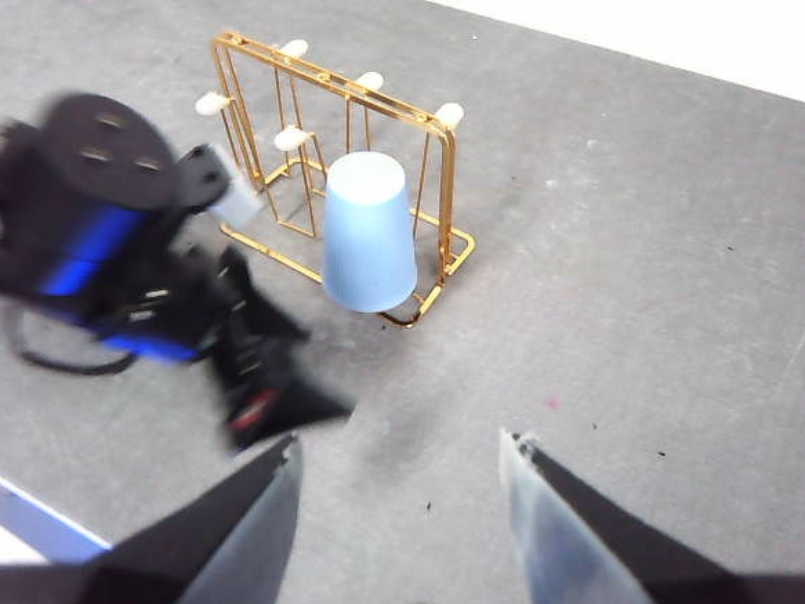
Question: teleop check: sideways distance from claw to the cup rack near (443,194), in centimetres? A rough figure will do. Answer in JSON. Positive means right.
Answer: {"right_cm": 2}

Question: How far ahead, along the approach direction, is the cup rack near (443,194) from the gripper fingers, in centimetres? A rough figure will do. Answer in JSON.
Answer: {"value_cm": 37}

